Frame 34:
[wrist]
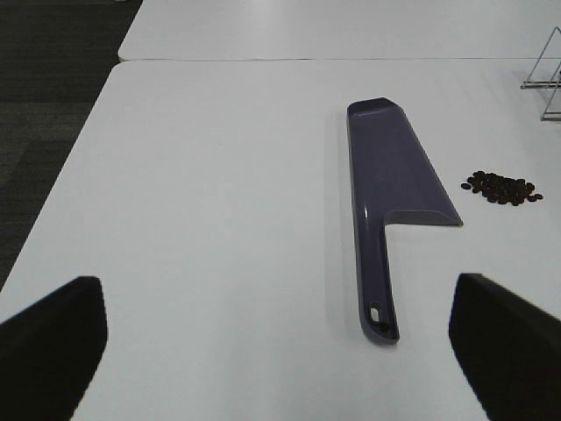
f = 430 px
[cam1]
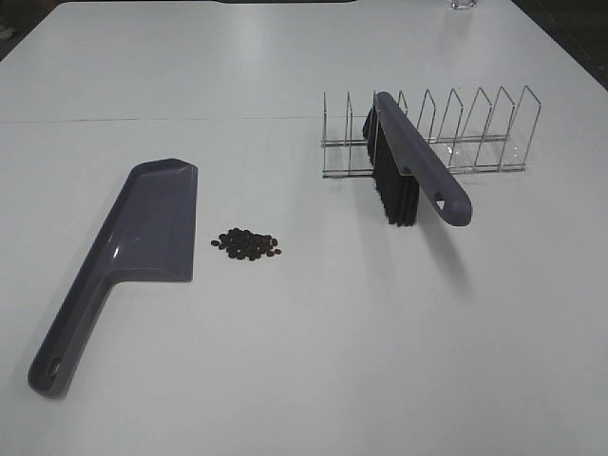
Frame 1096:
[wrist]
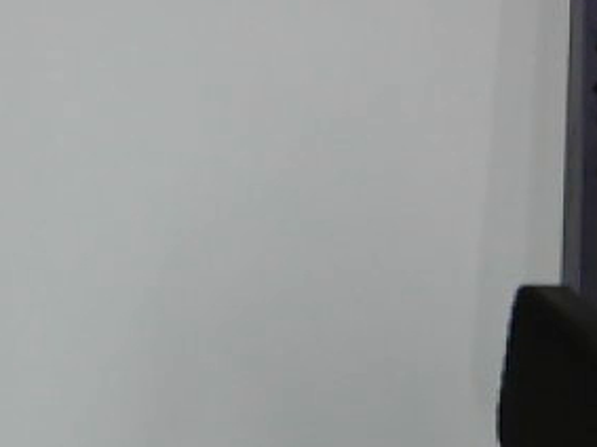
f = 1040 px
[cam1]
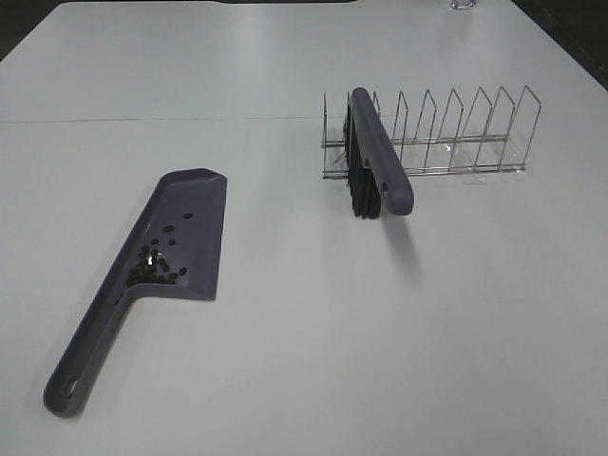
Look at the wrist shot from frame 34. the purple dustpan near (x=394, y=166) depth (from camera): 19.9 inches
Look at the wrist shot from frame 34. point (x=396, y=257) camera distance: 17.0 inches
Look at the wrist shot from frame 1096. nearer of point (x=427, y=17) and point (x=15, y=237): Point (x=15, y=237)
